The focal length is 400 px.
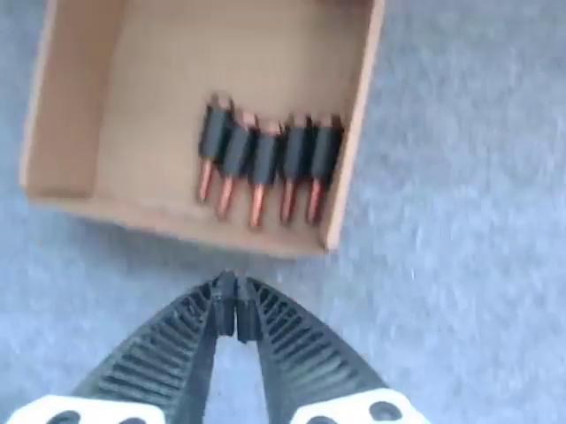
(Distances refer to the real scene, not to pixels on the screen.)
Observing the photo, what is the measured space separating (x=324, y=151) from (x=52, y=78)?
169 mm

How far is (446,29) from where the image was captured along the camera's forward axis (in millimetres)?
269

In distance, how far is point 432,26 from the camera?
27.0 cm

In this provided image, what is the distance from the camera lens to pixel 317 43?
0.921 feet

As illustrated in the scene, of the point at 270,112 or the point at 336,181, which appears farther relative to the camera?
the point at 270,112

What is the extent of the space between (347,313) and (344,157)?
4.60 inches

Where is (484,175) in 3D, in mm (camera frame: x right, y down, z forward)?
(135, -20, 265)

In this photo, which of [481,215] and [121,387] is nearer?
[121,387]

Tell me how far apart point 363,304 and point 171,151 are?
17.3 centimetres

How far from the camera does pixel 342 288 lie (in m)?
0.276

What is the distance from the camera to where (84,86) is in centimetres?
27.0

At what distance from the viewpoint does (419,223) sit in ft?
0.887

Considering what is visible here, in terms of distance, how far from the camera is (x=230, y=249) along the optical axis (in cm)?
28.5

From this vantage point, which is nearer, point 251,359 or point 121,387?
point 121,387

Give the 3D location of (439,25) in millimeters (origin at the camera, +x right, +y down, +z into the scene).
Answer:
(107, -121, 270)

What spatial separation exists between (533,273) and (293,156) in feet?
0.571

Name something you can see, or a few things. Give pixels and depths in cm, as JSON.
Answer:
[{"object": "box", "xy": [72, 106], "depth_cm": 26.1}]

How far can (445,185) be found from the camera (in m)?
0.268
